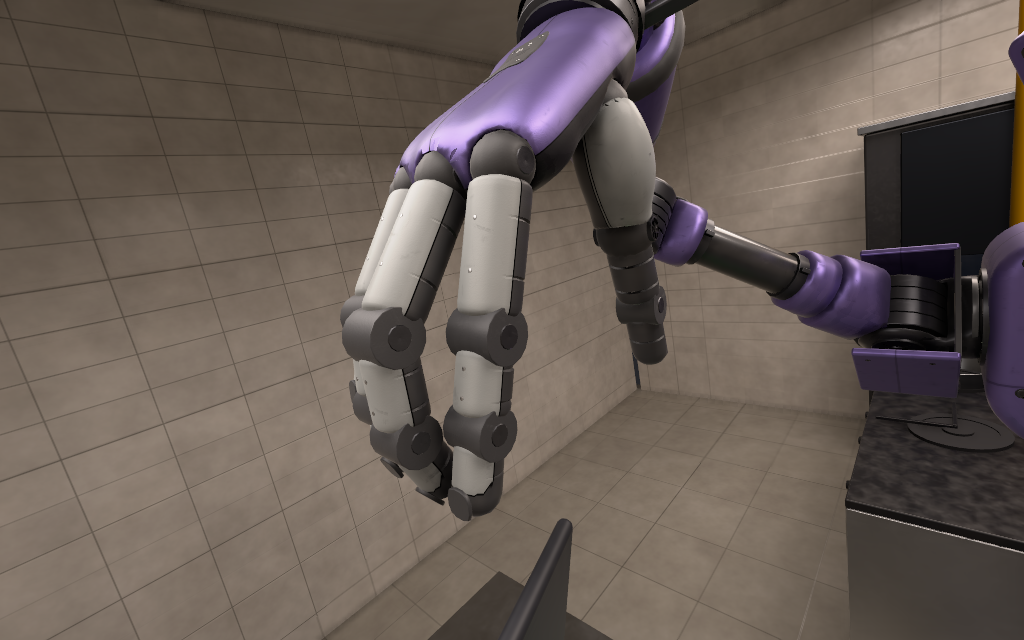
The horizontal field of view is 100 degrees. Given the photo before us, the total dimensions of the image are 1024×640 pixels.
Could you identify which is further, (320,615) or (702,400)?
(702,400)

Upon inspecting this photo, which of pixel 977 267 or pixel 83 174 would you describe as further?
pixel 977 267

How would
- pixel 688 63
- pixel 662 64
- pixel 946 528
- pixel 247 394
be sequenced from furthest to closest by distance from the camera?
pixel 688 63, pixel 247 394, pixel 946 528, pixel 662 64

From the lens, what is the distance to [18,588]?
148.4 cm

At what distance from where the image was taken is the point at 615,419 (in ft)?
13.037

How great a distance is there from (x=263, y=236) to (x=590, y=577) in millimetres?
2376

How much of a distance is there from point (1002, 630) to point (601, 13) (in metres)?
1.814

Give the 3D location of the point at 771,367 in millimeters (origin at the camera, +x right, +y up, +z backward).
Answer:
(2157, -395, -3586)

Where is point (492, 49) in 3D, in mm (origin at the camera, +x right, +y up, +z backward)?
(-126, 1749, -2789)

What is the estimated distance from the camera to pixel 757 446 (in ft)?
10.351

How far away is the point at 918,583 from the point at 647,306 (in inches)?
63.09

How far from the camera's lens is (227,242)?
1.912m

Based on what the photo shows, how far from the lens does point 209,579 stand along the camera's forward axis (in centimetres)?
187.6

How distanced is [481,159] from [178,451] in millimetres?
2202

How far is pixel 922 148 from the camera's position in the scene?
219.9 cm

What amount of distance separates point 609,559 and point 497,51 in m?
3.185

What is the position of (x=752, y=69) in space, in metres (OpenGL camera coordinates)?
(1.742, 1.815, -3.124)

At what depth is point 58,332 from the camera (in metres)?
1.546

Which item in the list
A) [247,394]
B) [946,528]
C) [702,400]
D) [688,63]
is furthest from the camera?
[702,400]

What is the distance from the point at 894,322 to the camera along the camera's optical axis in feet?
2.326

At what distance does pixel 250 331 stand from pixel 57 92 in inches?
41.65

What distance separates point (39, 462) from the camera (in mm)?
1516

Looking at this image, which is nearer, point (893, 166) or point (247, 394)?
point (247, 394)
